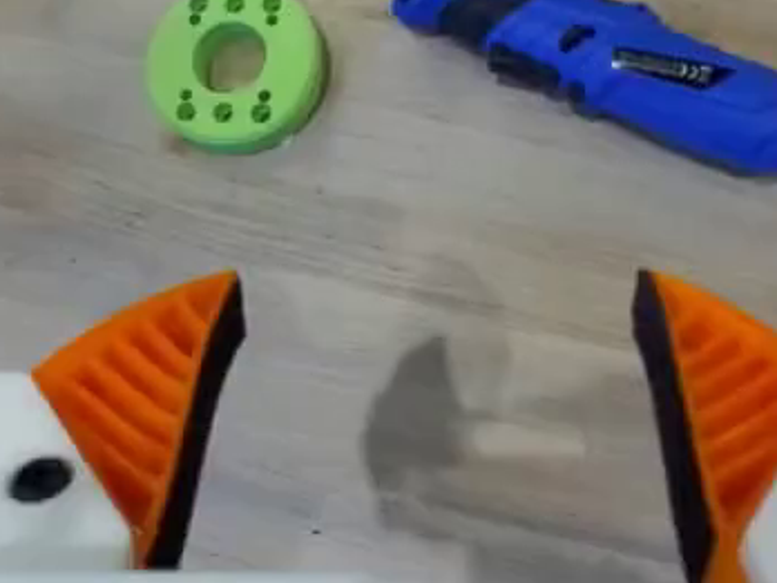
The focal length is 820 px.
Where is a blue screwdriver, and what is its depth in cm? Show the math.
Pixel: (577, 43)
Edge pixels: (614, 121), (654, 15)
Size in pixels = sqrt((654 - 614)**2 + (121 - 15)**2) = 113 px
Real size ~ 5.0 cm
Distance from the camera = focal length * real size / size in pixels = 820 * 5.0 / 113 = 36.3 cm
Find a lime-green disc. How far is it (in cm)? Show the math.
Pixel: (233, 121)
Edge pixels: (146, 65), (324, 65)
Size in pixels = 324 - 146 = 178 px
Real size ~ 9.0 cm
Distance from the camera = focal length * real size / size in pixels = 820 * 9.0 / 178 = 41.5 cm
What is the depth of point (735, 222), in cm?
38.5
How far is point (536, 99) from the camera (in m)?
0.405
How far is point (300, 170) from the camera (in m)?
0.411
